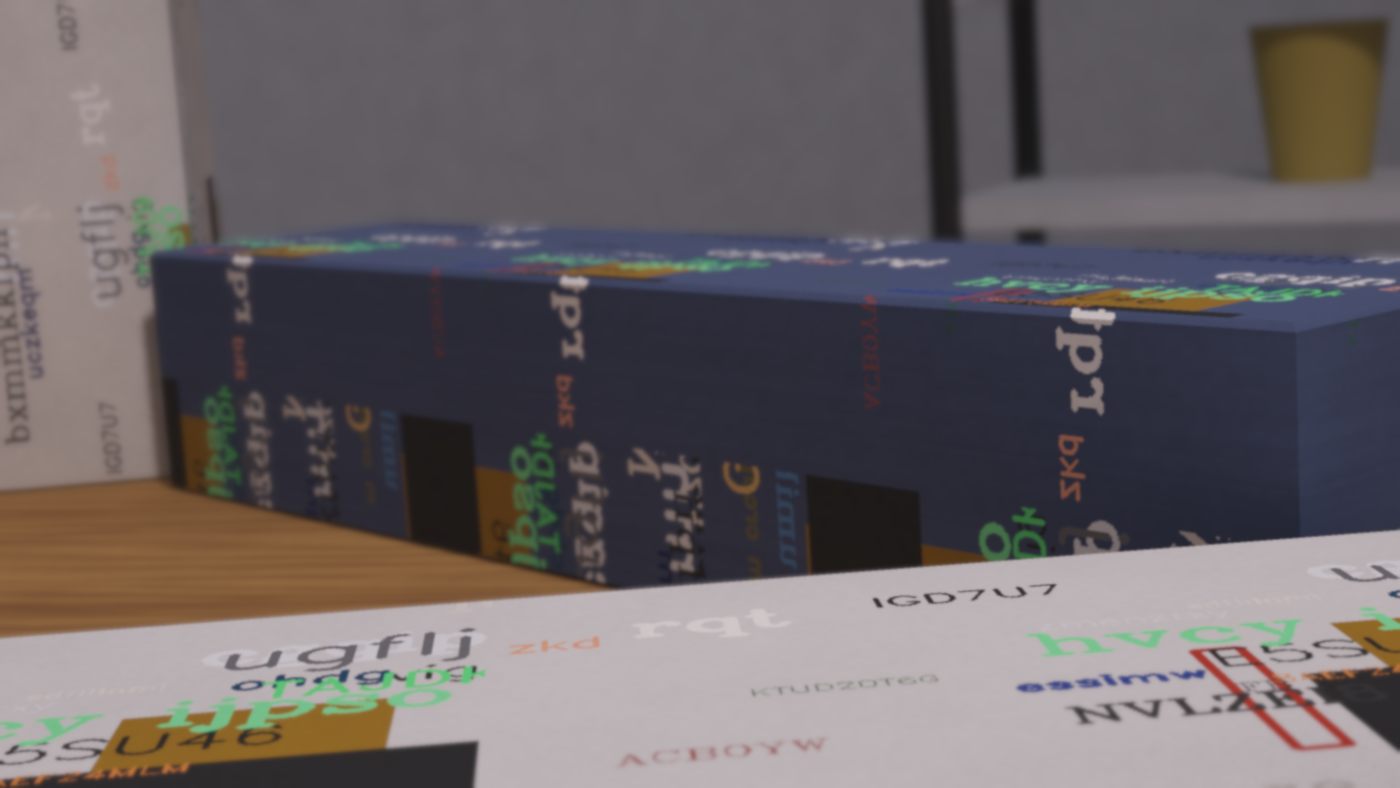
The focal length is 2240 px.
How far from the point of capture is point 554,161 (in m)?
3.569

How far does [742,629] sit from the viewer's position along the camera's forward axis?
0.173 m

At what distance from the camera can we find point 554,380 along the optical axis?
276 mm

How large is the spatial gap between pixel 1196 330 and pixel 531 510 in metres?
0.107

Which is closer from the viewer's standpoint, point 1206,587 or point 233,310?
point 1206,587

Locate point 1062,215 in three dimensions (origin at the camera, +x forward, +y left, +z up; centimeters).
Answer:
(137.8, -22.3, 11.0)

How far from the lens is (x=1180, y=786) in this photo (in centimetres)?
13.2

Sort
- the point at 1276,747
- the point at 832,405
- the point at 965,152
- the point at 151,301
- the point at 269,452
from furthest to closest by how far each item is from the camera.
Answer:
the point at 965,152 → the point at 151,301 → the point at 269,452 → the point at 832,405 → the point at 1276,747

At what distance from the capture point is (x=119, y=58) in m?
0.355

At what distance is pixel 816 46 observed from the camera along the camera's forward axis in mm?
3700

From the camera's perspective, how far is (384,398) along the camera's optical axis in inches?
12.04

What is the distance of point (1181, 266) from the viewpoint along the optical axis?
0.242m

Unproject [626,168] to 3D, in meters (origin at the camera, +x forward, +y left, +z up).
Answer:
(3.612, 0.119, 0.364)

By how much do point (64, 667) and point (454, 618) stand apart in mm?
31

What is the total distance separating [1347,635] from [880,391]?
8.0 cm

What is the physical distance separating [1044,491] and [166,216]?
0.189m

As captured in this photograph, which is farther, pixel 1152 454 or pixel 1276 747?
pixel 1152 454

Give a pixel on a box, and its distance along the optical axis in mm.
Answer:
(778, 396), 245 mm
